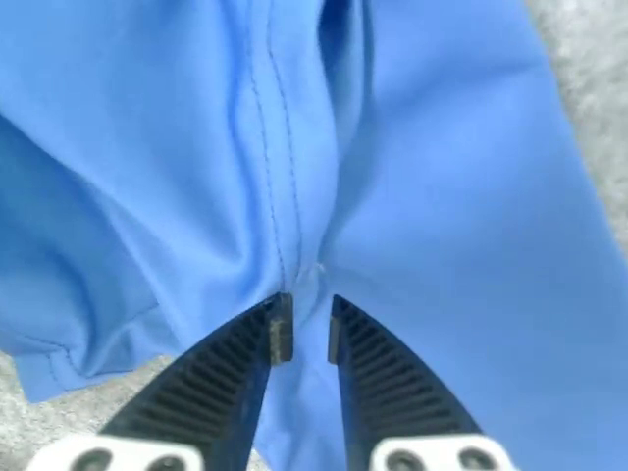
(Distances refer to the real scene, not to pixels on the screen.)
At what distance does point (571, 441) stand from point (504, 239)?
3.73 inches

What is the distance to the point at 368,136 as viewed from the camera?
0.119 metres

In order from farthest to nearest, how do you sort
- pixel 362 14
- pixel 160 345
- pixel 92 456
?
pixel 160 345, pixel 362 14, pixel 92 456

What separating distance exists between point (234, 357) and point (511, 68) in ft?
0.315

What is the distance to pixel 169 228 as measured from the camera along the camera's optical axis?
12.5cm

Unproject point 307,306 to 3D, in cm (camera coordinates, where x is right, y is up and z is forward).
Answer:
(-0.5, -2.2, 13.8)

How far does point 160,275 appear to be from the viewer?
0.444 feet

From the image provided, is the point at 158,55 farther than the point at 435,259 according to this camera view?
No

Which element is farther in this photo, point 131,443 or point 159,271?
point 159,271

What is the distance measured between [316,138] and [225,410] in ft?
0.223

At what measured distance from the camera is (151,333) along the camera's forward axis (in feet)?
0.483

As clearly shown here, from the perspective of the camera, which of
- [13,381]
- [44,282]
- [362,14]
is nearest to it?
[362,14]

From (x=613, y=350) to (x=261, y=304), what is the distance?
0.378 ft

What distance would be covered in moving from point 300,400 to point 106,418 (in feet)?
0.326

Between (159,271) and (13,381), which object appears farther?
(13,381)

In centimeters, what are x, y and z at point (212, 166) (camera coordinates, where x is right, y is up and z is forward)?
(-3.1, 1.9, 12.2)

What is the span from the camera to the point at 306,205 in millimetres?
122

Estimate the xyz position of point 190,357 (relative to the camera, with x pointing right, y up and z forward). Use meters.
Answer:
(-0.030, -0.027, 0.098)

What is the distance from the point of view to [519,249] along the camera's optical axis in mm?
130

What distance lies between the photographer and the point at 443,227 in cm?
12.8

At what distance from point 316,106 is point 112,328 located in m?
0.095

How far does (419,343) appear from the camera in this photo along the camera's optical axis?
0.146 m

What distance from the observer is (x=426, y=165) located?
0.399 feet
